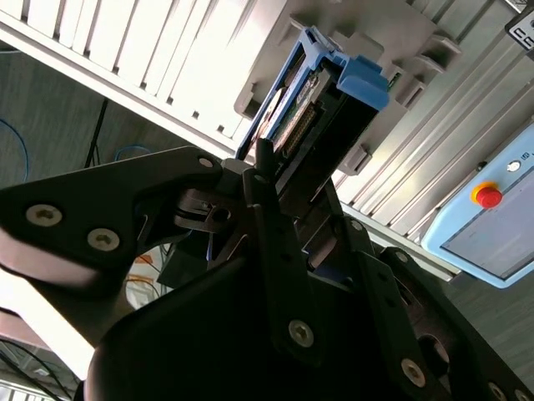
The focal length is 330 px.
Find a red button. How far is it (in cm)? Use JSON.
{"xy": [488, 196], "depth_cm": 44.6}
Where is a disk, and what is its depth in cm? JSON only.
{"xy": [313, 113], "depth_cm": 12.8}
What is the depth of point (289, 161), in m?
0.134
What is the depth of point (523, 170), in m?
0.446
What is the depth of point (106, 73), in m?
0.441
